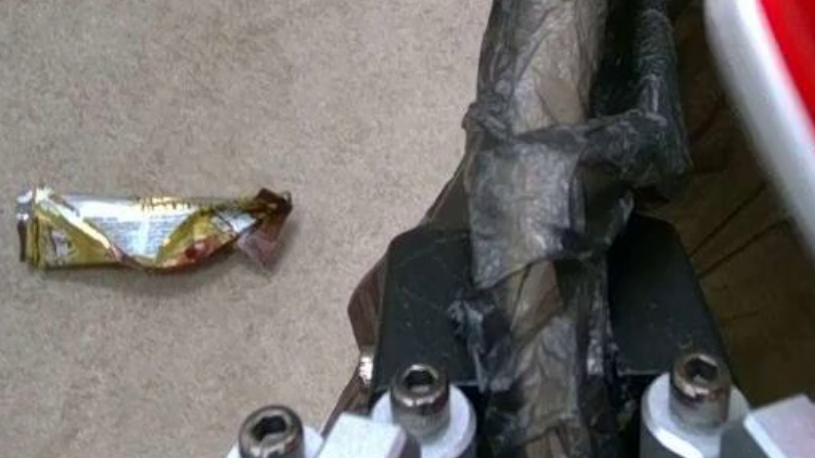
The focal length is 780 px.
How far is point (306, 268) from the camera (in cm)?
57.6
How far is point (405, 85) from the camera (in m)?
0.685
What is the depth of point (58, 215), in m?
0.535
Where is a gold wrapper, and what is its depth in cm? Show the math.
Location: (159, 234)
Edges: (18, 228), (280, 230)
Size in pixels = √((280 - 18)² + (230 - 228)²) = 262 px
Physical size ≈ 18.1 cm
Distance = focal length · physical size / size in pixels = 780 · 18.1 / 262 = 53.9 cm
